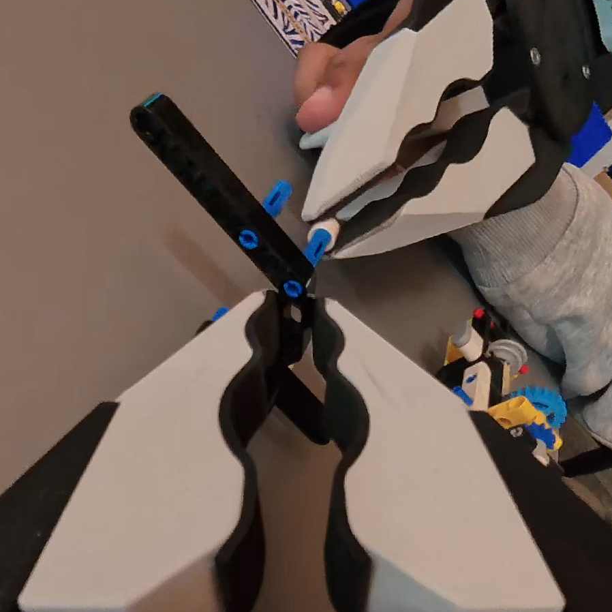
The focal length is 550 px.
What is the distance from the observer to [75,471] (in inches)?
3.14

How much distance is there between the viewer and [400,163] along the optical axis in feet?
0.785

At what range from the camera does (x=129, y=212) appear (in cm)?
18.3

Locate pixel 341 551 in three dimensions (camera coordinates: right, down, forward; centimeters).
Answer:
(0.5, 3.4, 7.3)

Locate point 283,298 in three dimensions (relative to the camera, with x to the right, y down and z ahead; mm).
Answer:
(-6, -1, 137)

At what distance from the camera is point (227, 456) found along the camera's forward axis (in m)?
0.083

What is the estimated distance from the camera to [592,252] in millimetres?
352

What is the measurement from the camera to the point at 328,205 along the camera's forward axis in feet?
0.494

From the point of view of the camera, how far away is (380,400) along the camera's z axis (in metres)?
0.096

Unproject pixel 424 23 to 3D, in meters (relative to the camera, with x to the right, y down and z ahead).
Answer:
(0.034, -0.081, 0.168)

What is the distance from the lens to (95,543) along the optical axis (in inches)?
2.70

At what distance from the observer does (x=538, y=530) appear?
71 millimetres
